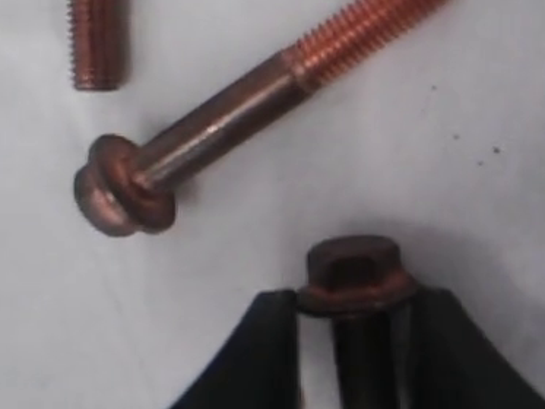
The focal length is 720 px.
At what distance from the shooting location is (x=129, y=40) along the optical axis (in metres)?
0.150

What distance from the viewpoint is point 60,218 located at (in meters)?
0.170

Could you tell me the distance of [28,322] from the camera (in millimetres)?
179

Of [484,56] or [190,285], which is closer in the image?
[484,56]

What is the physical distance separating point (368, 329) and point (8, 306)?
0.322 ft

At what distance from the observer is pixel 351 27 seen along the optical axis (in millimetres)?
120

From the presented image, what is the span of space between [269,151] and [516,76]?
50 millimetres

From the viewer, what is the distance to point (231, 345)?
99mm

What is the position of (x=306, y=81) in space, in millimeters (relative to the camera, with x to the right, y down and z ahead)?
(6, -22, 125)

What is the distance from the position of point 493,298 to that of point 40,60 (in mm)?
110

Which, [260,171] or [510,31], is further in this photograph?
[260,171]

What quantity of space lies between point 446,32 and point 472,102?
1.4 centimetres

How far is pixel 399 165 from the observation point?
0.438 feet

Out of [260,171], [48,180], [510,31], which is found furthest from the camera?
[48,180]

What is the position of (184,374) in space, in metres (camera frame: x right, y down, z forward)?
(-0.018, 0.036, 0.162)

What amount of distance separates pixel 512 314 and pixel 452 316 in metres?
0.033

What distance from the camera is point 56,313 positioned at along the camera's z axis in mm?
175

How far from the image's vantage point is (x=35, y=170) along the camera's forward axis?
170mm

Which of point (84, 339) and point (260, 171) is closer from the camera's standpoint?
point (260, 171)

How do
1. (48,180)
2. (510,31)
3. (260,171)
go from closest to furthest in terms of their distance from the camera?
(510,31)
(260,171)
(48,180)

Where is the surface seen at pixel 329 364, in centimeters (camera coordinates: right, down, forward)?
(1.1, 3.1, 14.2)

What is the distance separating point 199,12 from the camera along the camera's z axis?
0.144 m

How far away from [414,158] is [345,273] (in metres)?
0.027
